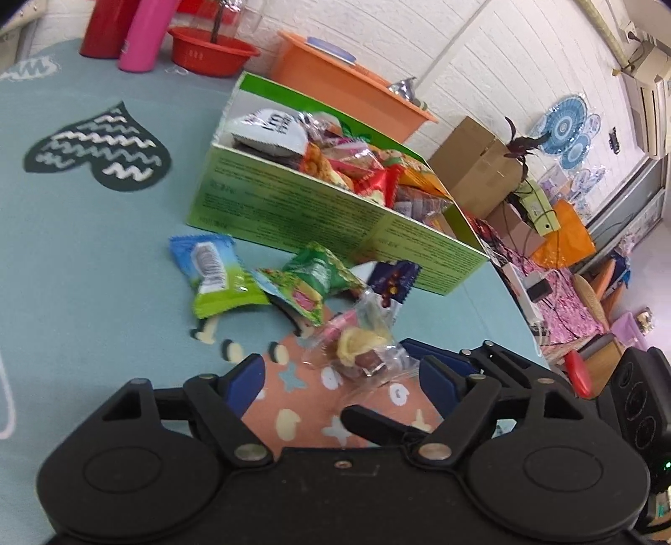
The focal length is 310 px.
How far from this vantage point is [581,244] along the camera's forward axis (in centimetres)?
105.6

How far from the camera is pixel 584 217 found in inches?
59.70

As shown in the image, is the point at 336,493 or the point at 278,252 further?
the point at 278,252

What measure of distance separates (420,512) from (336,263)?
0.17m

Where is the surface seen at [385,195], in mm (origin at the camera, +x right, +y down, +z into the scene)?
(34, -75, 248)

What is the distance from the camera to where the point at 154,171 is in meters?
0.21

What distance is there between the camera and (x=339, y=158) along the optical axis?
0.26 meters

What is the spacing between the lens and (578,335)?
1.00 m

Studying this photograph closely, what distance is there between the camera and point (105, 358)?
11.9 centimetres

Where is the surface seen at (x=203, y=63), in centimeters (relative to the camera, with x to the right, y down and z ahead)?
(-22.8, -36.3, 37.2)

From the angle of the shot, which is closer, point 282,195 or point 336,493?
point 336,493

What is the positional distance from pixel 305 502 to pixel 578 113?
1.45 meters

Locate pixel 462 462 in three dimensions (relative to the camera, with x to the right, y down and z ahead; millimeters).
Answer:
(26, 39, 57)

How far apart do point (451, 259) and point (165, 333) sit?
0.805ft

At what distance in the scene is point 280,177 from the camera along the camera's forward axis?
0.604 ft

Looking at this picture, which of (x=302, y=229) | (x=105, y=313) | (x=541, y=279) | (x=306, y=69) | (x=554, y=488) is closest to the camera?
(x=554, y=488)

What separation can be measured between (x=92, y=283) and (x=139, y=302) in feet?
0.11

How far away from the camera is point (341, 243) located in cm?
24.3

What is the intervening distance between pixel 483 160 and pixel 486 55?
32.1 centimetres

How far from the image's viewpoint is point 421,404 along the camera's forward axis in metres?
0.22

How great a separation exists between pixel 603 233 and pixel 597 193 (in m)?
0.73

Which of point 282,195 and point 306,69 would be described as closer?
point 282,195

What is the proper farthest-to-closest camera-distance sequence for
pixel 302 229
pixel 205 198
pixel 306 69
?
pixel 306 69 > pixel 302 229 > pixel 205 198
